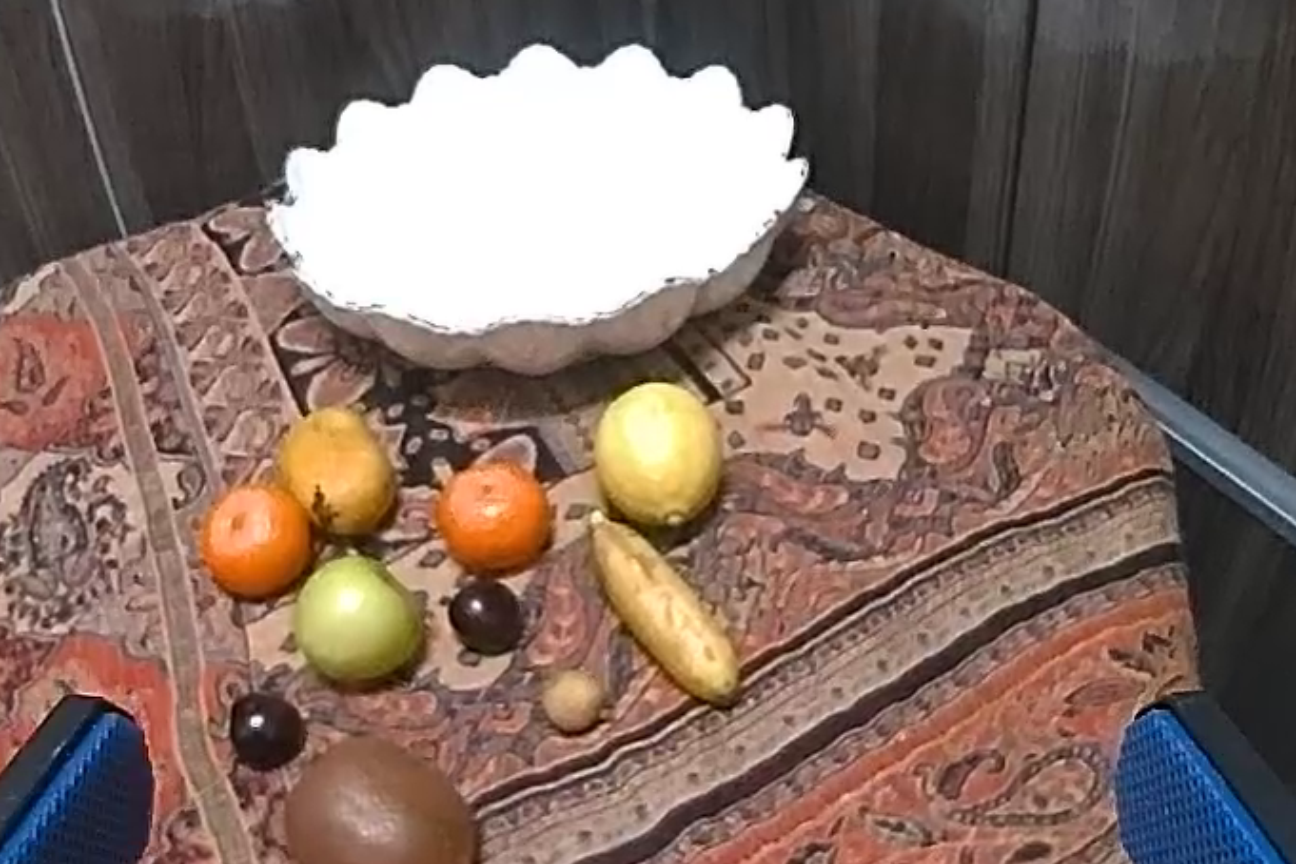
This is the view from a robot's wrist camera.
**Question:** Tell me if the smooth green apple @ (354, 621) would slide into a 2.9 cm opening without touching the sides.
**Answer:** no

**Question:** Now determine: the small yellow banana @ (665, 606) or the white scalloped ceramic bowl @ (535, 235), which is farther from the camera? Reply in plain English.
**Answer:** Given the small yellow banana @ (665, 606) and the white scalloped ceramic bowl @ (535, 235), the farther one from the lens is the white scalloped ceramic bowl.

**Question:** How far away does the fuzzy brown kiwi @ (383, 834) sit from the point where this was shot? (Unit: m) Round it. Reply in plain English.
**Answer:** The camera sees the fuzzy brown kiwi @ (383, 834) at a depth of 0.34 m.

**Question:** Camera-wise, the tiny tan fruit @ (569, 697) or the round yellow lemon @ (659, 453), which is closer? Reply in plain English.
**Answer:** Checking the tiny tan fruit @ (569, 697) against the round yellow lemon @ (659, 453), the one with less depth is the tiny tan fruit.

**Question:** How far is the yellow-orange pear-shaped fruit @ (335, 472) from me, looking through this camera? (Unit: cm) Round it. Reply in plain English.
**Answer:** The z-distance from the camera to the yellow-orange pear-shaped fruit @ (335, 472) is 49 cm.

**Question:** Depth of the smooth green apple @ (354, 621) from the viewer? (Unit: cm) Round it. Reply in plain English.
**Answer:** In camera coordinates, the smooth green apple @ (354, 621) has a depth of 42 cm.

